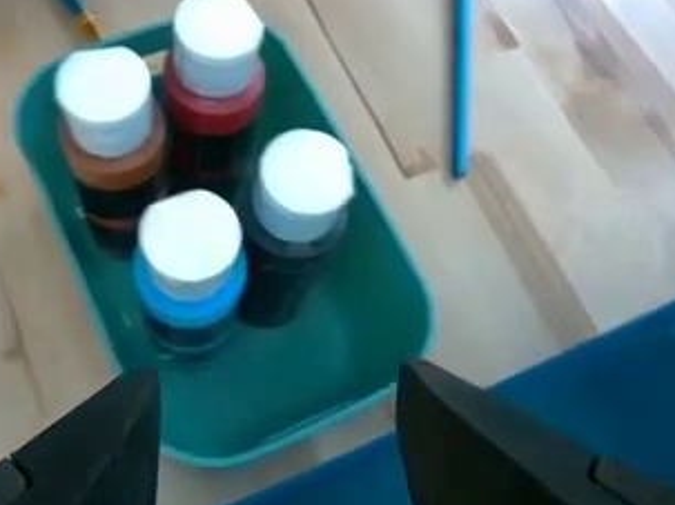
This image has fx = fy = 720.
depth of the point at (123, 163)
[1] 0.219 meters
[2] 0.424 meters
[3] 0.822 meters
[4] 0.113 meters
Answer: [1] 0.219 meters
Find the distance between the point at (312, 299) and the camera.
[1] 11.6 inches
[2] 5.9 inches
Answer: [1] 11.6 inches
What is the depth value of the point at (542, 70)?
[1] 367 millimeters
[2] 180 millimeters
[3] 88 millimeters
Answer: [1] 367 millimeters
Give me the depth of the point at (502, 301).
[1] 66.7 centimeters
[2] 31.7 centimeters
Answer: [2] 31.7 centimeters
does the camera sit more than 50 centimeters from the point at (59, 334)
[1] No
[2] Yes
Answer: [1] No
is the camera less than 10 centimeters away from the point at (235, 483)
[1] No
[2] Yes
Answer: [1] No
